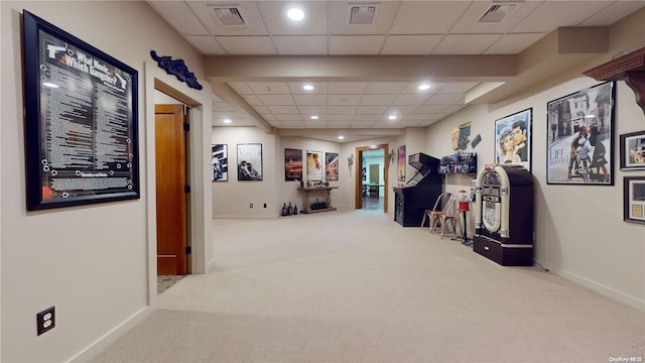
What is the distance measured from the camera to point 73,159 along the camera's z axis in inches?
64.7

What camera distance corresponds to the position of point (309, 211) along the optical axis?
8867 millimetres

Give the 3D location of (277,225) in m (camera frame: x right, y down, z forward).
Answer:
(-1.13, 1.10, 6.72)

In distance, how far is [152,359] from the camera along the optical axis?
1.82m

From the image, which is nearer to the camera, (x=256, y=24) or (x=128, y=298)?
(x=128, y=298)

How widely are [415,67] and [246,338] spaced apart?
335 cm

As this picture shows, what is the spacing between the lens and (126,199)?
82.0 inches

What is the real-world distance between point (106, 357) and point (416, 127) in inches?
295

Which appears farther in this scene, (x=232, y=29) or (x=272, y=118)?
(x=272, y=118)

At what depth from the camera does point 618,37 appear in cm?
261

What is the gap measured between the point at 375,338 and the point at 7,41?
2816 millimetres

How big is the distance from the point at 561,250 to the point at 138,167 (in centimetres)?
467

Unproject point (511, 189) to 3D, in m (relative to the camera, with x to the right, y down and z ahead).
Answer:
(2.58, 0.10, 3.65)

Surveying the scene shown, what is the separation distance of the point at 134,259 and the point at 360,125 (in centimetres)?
618

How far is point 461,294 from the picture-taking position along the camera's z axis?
2760 mm

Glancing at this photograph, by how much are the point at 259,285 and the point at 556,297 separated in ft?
10.1

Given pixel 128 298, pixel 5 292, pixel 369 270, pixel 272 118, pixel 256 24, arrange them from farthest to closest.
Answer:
pixel 272 118, pixel 369 270, pixel 256 24, pixel 128 298, pixel 5 292

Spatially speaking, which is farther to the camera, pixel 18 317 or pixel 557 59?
pixel 557 59

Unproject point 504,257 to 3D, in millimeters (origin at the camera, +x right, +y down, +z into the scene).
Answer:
(2472, 1034, 3637)

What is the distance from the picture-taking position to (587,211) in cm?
295

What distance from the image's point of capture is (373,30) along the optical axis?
107 inches

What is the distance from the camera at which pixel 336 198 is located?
10211mm

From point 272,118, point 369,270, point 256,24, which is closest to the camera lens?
point 256,24
